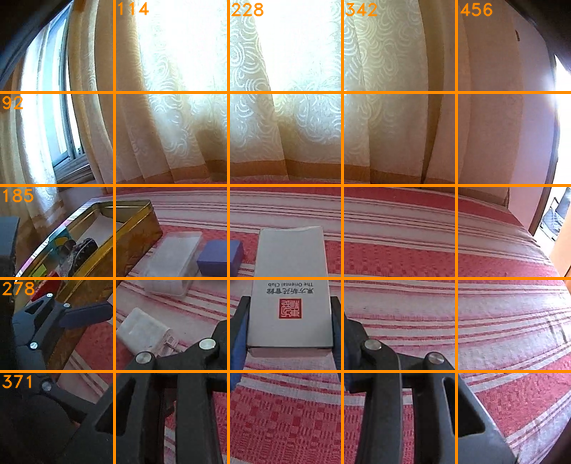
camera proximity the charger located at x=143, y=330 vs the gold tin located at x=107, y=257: The charger.
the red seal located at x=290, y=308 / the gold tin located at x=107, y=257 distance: 22 centimeters.
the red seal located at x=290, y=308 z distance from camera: 10 centimeters.
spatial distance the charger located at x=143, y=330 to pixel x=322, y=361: 14 centimeters.
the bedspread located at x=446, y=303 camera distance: 16 centimeters.
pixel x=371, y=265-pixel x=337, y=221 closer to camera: Pixel x=371, y=265.
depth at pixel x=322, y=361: 14 centimeters.
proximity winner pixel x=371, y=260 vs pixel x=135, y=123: Pixel x=371, y=260.
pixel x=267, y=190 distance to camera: 36 centimeters.
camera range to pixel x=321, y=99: 28 centimeters.
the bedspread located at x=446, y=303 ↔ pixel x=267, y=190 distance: 31 centimeters.
